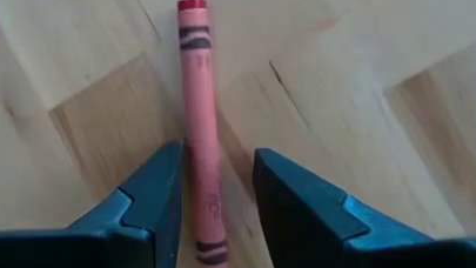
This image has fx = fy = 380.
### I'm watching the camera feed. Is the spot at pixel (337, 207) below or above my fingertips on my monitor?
below

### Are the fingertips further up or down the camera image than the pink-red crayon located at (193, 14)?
down

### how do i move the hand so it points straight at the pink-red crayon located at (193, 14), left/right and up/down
1.0 centimetres to the left, then 4.0 centimetres up

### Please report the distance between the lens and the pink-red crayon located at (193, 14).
10.6 centimetres

